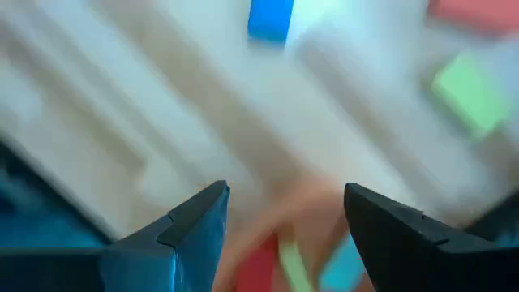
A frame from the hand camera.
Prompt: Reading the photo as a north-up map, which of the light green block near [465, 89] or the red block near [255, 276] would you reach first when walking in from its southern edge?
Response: the red block

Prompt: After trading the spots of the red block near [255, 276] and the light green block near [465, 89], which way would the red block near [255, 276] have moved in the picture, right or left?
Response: right

